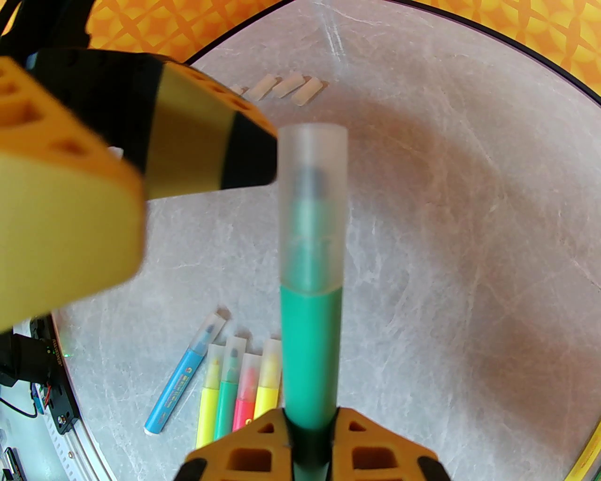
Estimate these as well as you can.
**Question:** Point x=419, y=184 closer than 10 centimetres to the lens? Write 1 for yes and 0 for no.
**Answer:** 0

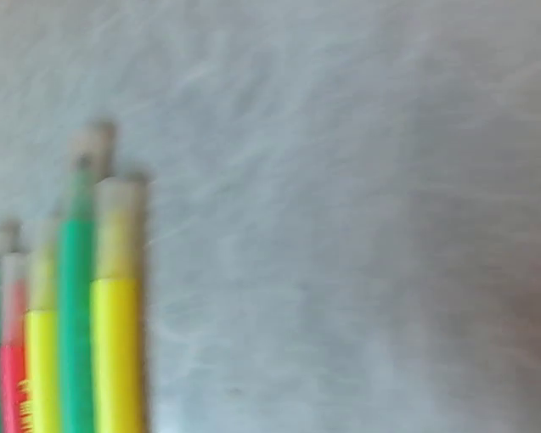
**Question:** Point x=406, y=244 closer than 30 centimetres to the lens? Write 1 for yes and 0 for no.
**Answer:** 1

